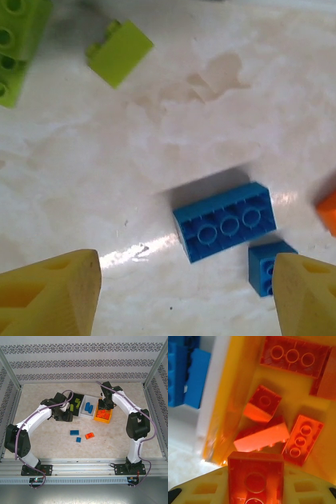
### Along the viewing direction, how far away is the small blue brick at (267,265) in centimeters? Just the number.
22.4

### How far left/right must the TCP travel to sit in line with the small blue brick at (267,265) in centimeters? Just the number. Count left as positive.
-5.7

